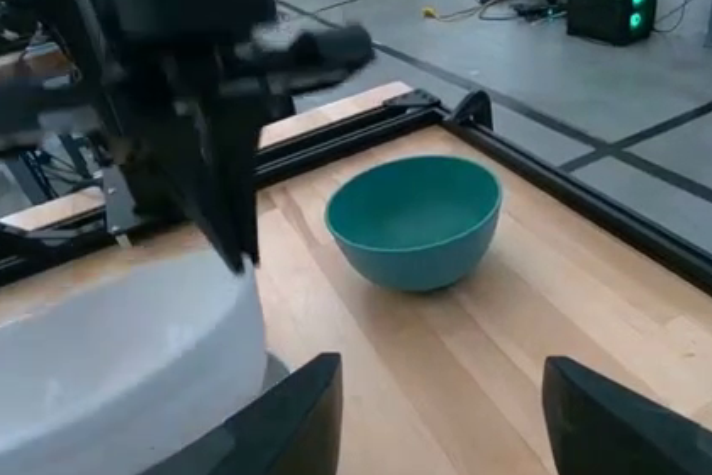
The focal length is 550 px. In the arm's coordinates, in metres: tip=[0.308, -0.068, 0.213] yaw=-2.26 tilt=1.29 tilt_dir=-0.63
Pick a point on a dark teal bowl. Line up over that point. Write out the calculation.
Dark teal bowl: at (412, 221)
Going straight down, the gripper lands: below the picture
Error right in the picture ≈ -0.034 m
Error up in the picture ≈ 0.393 m
Picture right, in the arm's axes = (cos(yaw), sin(yaw)) = (cos(-2.26), sin(-2.26)) = (-0.636, -0.772)
Picture up, in the arm's axes = (-sin(yaw), cos(yaw)) = (0.772, -0.636)
Move = error right × picture right + error up × picture up = -0.034 × (-0.636, -0.772) + 0.393 × (0.772, -0.636) = (0.325, -0.224) m
New position = tip + move = (0.308, -0.068) + (0.325, -0.224) = (0.633, -0.292) m
Distance to move = √(0.325² + (-0.224)²) = 0.395 m
Lined up before the move (within 0.02 m)? 0.395 ≥ 0.02, so no
